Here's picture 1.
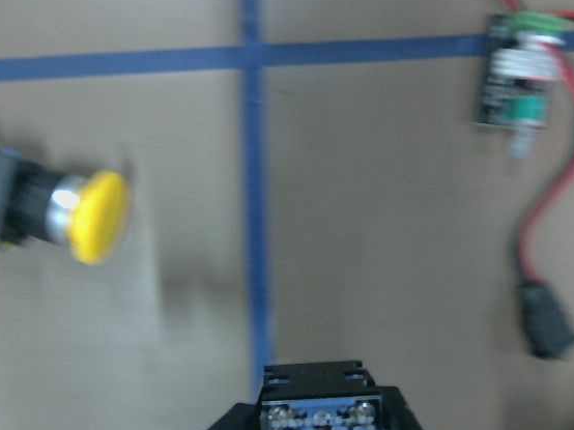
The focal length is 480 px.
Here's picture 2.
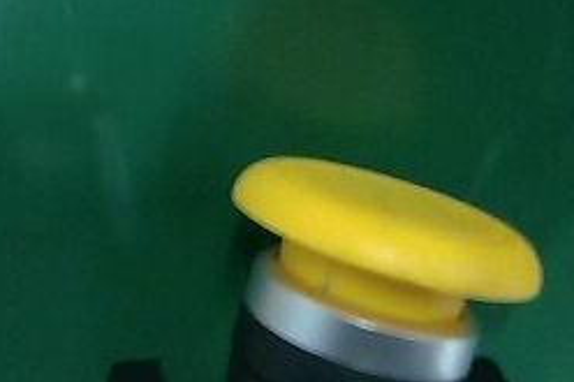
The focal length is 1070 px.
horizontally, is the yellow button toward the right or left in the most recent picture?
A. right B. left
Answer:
A
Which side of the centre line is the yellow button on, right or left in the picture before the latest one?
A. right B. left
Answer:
B
